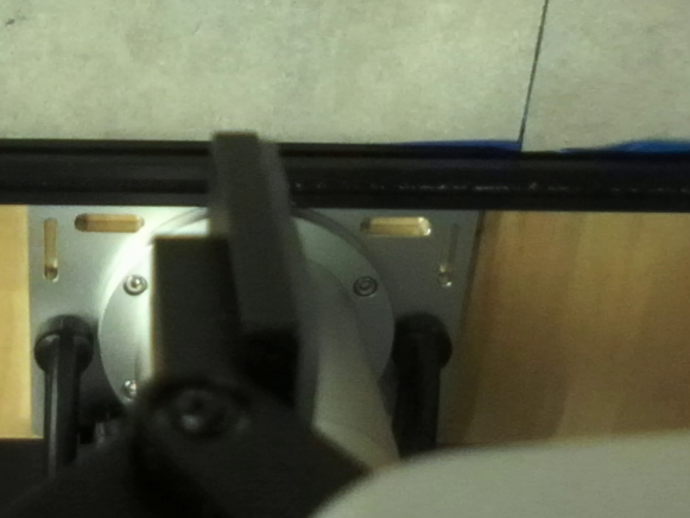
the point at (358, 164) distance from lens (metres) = 0.518
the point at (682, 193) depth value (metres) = 0.543
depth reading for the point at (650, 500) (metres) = 0.084
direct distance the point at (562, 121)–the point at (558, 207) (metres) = 0.035
